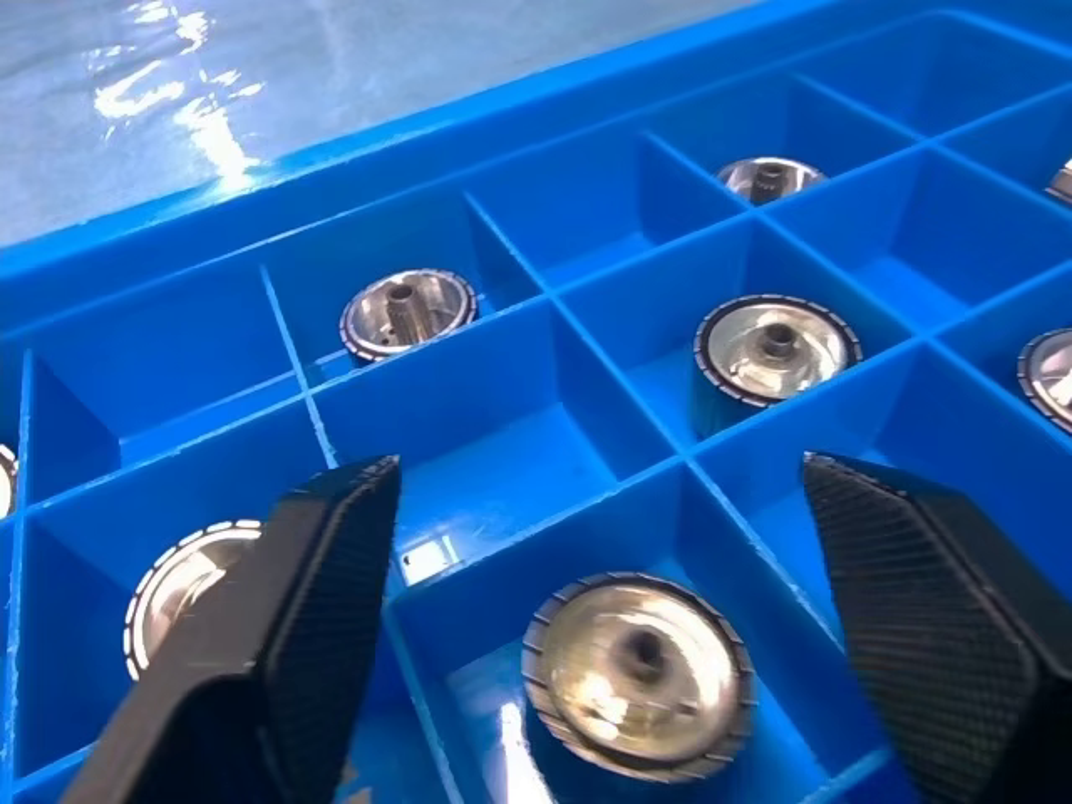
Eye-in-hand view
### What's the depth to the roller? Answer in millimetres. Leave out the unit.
109

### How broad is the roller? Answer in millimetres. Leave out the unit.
38

